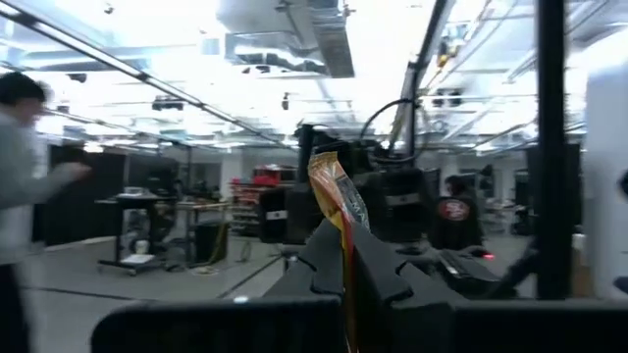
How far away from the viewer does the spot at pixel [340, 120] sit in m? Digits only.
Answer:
5.48
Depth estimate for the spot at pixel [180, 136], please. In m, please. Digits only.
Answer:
5.48
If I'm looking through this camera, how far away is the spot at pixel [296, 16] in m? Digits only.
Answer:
3.27
